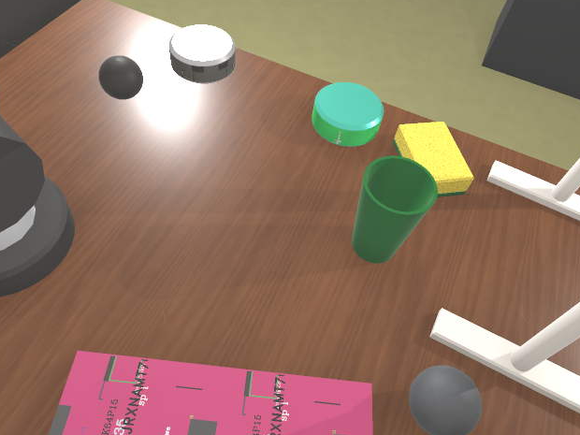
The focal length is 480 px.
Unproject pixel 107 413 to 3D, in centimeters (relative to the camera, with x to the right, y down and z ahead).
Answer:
(-14.3, 15.3, 37.9)

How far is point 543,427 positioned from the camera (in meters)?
0.419

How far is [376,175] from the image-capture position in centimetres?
45.9

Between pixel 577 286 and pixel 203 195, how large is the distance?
1.335ft

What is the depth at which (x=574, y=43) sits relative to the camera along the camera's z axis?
1.873 m

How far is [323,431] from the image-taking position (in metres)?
0.387

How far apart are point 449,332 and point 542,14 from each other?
1.841 meters

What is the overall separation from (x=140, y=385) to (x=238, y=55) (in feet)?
1.507

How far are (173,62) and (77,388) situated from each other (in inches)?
16.12

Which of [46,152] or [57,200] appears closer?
[57,200]

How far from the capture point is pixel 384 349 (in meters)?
0.446

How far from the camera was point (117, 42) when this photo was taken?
663mm

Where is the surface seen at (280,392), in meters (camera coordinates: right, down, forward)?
(-0.008, 0.145, 0.401)

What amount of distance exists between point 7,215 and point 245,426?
25.2 centimetres

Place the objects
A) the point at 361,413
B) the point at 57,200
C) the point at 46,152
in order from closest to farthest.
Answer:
the point at 361,413 < the point at 57,200 < the point at 46,152

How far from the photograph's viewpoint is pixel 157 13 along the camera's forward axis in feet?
6.833

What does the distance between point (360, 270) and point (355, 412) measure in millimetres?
143

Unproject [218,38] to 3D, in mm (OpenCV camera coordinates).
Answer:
(-93, -233, 633)

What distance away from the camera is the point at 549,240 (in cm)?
53.8

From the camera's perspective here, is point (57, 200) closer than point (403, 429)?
No

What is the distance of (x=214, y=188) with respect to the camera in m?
0.534

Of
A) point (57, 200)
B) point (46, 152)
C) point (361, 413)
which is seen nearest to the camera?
point (361, 413)
